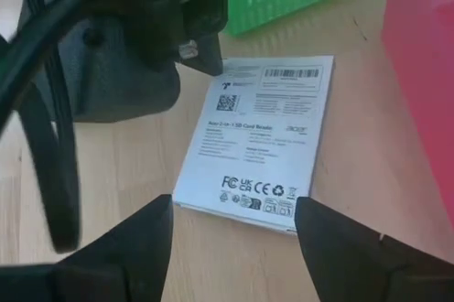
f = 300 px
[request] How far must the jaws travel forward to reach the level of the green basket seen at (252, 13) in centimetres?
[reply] 15.2
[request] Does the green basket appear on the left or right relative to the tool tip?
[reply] right
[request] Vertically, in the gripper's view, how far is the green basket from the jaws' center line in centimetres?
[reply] up by 8.3
